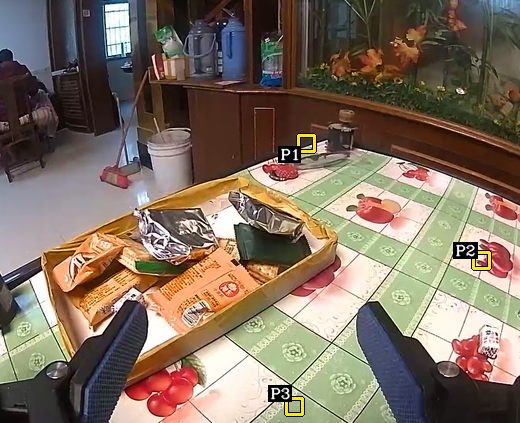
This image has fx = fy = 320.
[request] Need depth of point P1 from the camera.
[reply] Roughly 693 mm.
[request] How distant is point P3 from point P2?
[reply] About 324 mm apart.
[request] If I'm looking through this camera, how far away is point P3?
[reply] 212 mm or so.
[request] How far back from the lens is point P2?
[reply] Around 356 mm.
